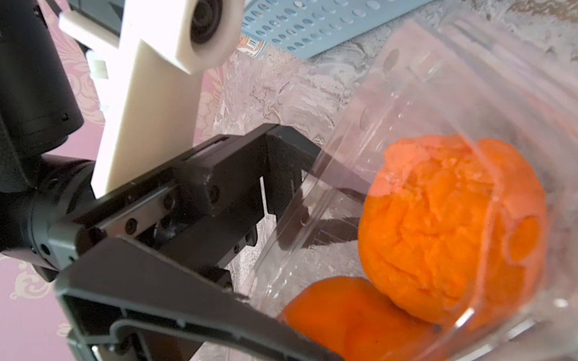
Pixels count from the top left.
[request] what depth is pixel [460, 53] at
Use a full sentence.
[reply] Relative to the camera, pixel [460, 53] sits at a depth of 20.0 cm.
[request] How far into the scene is pixel [257, 28], counting from the camera? Use a full sentence.
[reply] The distance between the lens and pixel [257, 28] is 32.9 cm.
[request] what is distance between pixel [460, 53] and pixel [313, 88]
Use a full sentence.
[reply] The distance of pixel [460, 53] from pixel [313, 88] is about 16.3 cm.
